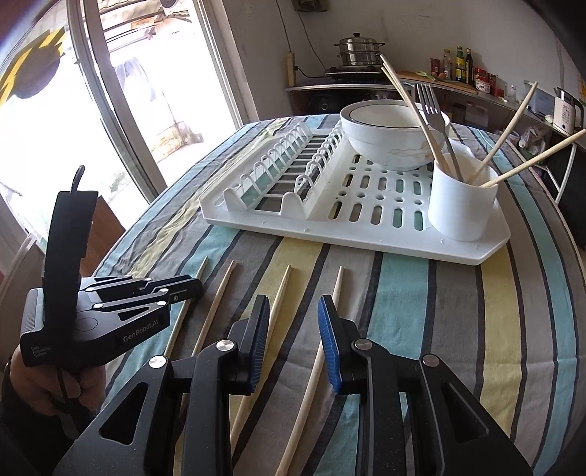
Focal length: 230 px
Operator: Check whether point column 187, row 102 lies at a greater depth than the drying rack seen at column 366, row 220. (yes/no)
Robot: yes
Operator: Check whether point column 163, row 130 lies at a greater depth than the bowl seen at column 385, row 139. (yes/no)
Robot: yes
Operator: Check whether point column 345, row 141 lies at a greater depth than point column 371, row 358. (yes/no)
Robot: yes
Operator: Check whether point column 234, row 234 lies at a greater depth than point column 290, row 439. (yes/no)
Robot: yes
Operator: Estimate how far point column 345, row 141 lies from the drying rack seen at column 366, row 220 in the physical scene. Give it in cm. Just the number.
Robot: 19.4
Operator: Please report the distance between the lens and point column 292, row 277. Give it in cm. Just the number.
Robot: 20.0
